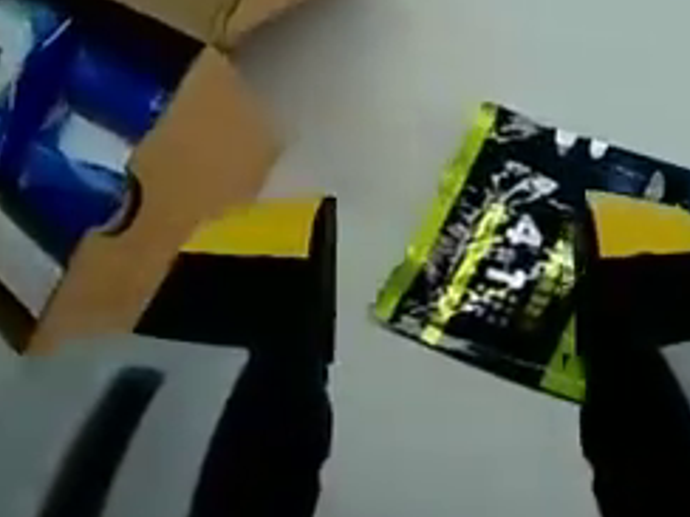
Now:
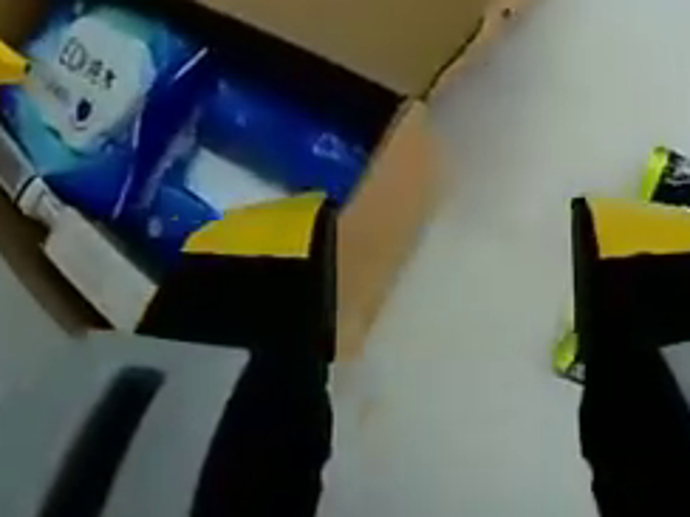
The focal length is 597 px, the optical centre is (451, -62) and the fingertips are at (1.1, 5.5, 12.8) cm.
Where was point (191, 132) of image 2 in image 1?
[65, 99]
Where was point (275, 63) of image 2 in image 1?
[122, 28]
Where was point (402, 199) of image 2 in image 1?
[220, 144]
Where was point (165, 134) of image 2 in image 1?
[45, 102]
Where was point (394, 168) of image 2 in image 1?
[201, 110]
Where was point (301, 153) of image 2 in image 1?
[140, 108]
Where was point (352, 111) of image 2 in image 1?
[181, 67]
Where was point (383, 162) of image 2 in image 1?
[177, 104]
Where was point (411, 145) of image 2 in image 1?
[218, 94]
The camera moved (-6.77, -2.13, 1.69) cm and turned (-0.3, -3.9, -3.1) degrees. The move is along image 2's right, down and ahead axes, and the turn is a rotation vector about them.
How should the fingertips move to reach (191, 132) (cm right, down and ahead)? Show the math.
Same point in image 1: (65, 99)
Lens distortion: too large to triangulate
Estimated depth ≈ 25.1 cm
Right of the camera ≈ -12.2 cm
Down from the camera ≈ 9.1 cm
Offset = (right, down, depth) - fingertips = (-12.2, 9.1, 25.1) - (1.1, 5.5, 12.8) = (-13.3, 3.6, 12.3) cm
Is that point where the fingertips would close? no
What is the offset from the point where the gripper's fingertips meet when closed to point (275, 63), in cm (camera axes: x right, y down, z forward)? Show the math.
Same point in image 1: (122, 28)
Lens distortion: too large to triangulate
Estimated depth ≈ 25.2 cm
Right of the camera ≈ -7.8 cm
Down from the camera ≈ 5.5 cm
Offset = (right, down, depth) - fingertips = (-7.8, 5.5, 25.2) - (1.1, 5.5, 12.8) = (-8.9, 0.0, 12.4) cm
Is that point where the fingertips would close? no
